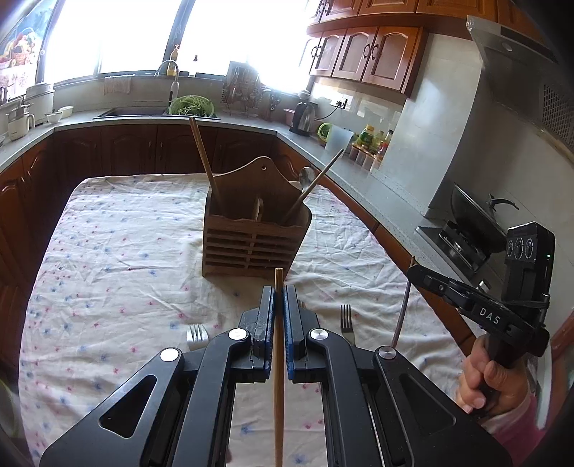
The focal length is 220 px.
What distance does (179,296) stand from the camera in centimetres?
29.5

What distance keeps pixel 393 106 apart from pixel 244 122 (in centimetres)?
94.9

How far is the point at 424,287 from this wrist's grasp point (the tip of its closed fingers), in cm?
14.8

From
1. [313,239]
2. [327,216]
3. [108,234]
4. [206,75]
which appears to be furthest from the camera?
[206,75]

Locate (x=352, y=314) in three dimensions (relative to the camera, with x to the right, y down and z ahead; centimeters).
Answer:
(13.5, 13.8, 35.8)

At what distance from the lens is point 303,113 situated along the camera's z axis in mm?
1300

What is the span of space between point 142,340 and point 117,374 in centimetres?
6.2

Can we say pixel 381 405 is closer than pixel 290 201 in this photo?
Yes

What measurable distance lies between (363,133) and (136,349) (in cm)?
146.8

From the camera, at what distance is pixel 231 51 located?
1357 mm

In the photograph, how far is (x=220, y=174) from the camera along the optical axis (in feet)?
1.012

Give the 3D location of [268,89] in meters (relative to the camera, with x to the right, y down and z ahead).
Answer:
(-0.054, -1.105, 1.415)

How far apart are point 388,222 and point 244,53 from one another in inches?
71.61

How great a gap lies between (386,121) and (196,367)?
149.2cm

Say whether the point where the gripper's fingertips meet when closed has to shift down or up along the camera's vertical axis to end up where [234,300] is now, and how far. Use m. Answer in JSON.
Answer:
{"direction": "down", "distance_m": 0.063}

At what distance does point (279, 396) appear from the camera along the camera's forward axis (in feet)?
0.339

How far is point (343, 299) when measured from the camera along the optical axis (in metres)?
0.383

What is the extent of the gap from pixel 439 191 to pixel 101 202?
3.709 feet

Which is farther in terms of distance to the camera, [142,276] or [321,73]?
[321,73]

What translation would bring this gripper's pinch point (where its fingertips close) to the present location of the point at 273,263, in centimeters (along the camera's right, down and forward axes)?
(-0.3, 0.9, 22.2)

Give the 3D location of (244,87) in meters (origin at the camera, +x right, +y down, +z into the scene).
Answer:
(-0.227, -1.070, 1.327)

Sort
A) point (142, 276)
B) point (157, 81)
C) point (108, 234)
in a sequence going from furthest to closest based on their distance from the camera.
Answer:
point (157, 81)
point (108, 234)
point (142, 276)

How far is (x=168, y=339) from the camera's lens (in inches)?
9.40

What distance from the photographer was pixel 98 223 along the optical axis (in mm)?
348

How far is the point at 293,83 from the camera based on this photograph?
1718 millimetres

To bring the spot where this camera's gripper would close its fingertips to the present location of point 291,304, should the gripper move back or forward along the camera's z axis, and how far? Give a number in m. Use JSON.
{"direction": "back", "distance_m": 0.027}

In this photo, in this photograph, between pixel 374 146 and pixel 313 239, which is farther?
pixel 374 146
